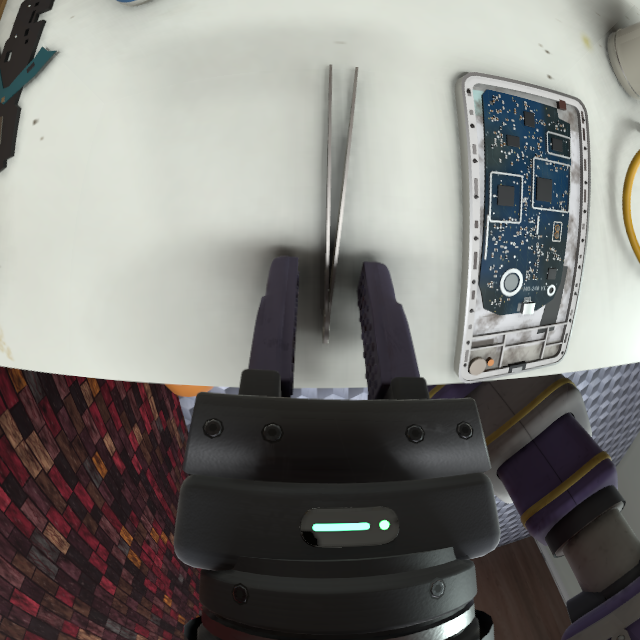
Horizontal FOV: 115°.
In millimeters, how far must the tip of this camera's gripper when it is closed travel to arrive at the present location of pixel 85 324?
129

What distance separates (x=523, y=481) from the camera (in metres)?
0.326

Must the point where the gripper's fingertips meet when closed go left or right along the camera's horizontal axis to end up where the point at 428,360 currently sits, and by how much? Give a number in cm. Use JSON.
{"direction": "right", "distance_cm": 5.1}

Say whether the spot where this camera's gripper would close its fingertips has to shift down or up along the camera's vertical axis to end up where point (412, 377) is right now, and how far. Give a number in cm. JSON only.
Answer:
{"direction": "down", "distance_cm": 3.5}

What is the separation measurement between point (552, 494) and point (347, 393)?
2.742ft

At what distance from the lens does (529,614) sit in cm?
122.5

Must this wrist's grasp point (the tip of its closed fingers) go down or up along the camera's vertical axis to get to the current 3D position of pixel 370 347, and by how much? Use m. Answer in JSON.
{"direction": "down", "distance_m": 0.027}

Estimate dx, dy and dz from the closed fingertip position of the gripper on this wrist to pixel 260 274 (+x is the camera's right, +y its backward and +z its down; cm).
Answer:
(-2.9, -0.3, -0.1)

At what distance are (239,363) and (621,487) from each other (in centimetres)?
312.7

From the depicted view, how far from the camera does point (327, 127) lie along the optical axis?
4.28 inches

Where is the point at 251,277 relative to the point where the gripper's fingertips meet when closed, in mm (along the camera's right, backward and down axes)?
(-33, -3, 1)

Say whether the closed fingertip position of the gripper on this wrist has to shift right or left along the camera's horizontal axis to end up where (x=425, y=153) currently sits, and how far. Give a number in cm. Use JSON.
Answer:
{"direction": "right", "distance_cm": 3.9}

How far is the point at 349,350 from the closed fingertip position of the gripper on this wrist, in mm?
40

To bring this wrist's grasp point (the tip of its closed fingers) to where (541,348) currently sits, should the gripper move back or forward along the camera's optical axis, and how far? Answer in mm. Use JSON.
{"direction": "forward", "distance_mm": 20}

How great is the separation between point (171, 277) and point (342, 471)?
111mm

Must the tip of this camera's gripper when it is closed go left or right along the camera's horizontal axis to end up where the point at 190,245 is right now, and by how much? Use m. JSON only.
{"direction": "left", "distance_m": 0.058}

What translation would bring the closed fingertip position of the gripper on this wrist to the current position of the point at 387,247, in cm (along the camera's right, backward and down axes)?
(2.5, 0.0, -1.2)

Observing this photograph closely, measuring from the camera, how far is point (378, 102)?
0.105 metres

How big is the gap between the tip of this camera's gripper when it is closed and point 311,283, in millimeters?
10

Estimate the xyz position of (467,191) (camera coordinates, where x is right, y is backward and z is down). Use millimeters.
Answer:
(61, -115, -53)
